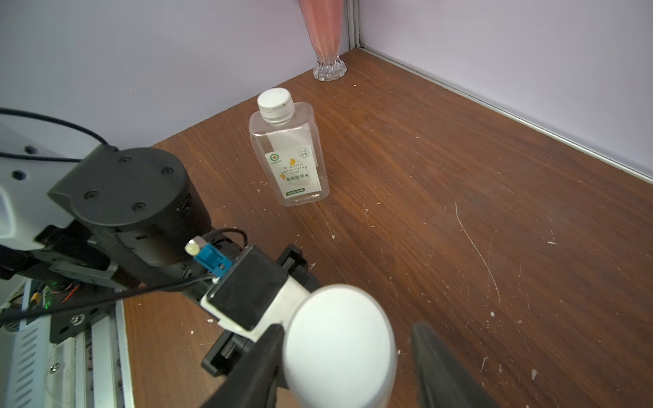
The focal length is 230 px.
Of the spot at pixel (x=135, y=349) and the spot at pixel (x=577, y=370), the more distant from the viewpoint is the spot at pixel (x=135, y=349).
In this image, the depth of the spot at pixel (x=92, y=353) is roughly 28.7 cm.
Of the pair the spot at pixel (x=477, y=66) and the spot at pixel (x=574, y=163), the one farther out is the spot at pixel (x=477, y=66).
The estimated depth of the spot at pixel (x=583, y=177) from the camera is 36.4 cm.
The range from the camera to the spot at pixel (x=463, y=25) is 45.8 cm.
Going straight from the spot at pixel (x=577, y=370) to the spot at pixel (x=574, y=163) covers 30.9 cm.
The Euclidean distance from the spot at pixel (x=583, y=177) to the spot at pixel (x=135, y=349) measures 68.1 cm.
